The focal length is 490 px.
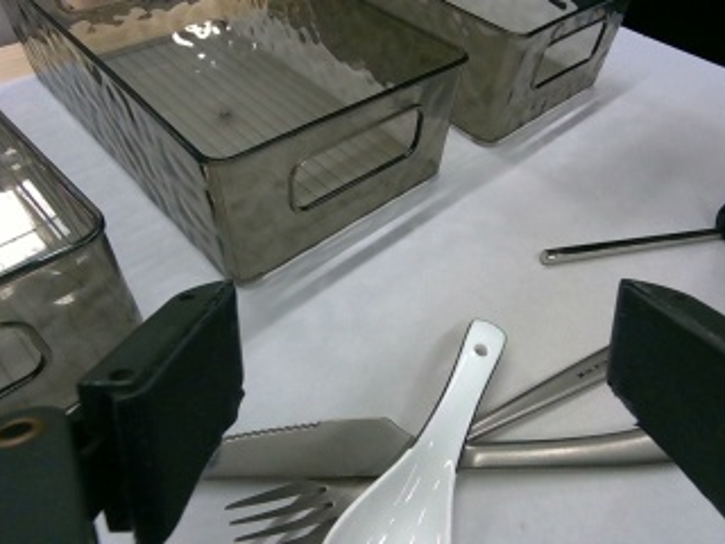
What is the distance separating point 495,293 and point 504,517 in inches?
4.22

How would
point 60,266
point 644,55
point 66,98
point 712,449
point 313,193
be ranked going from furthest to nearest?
point 644,55 → point 66,98 → point 313,193 → point 60,266 → point 712,449

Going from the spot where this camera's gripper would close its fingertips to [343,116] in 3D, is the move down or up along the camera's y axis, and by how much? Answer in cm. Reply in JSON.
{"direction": "up", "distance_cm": 7.3}

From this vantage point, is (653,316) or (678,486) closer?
(653,316)

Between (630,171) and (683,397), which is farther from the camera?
(630,171)

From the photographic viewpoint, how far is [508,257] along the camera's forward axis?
0.27 m

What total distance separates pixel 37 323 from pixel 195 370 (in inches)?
4.43

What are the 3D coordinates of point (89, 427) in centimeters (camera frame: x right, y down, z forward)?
(-3.6, 2.0, 6.6)

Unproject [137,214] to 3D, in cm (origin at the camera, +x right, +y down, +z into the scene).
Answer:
(-12.1, -3.1, 27.0)

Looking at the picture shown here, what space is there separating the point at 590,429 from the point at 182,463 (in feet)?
0.60

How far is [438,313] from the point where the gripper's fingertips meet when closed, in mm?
128

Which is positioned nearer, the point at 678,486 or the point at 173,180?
the point at 678,486

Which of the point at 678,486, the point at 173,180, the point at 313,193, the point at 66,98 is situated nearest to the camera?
the point at 678,486

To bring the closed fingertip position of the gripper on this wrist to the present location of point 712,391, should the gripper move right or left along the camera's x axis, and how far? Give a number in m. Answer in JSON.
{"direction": "right", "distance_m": 0.037}

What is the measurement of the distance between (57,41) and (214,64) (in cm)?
12.8

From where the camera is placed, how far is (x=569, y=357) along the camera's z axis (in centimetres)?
22.6

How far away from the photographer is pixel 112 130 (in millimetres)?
265

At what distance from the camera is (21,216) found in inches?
10.29

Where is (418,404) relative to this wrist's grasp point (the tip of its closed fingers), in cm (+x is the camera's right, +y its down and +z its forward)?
(0.8, 4.9, 9.5)

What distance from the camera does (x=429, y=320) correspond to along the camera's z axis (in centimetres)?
23.6

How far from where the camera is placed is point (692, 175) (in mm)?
325

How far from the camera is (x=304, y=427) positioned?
7.41 inches

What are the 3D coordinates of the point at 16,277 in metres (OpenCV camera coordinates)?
(-0.100, 0.002, 0.146)

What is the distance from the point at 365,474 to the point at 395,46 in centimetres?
23.2

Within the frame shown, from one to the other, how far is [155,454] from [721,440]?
8.0 cm

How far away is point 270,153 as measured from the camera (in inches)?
7.66

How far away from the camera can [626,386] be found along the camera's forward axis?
0.295ft
